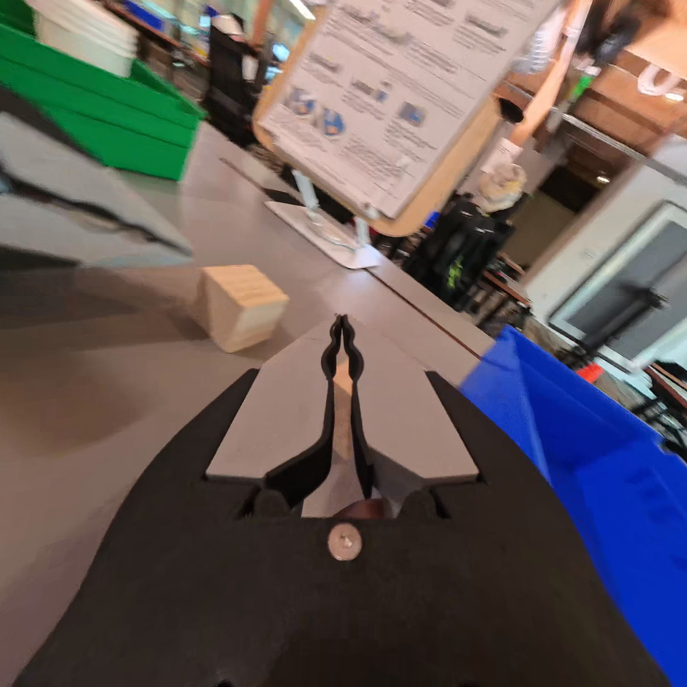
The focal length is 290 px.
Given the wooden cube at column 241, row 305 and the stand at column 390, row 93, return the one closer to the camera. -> the wooden cube
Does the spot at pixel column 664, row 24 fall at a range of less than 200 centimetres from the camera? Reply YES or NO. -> NO
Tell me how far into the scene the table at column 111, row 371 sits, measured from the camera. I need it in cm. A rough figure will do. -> about 18 centimetres
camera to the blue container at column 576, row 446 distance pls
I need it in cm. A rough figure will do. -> about 37 centimetres
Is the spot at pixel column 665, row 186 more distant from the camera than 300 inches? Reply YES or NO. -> NO
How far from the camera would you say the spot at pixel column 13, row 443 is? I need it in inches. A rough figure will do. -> about 5 inches
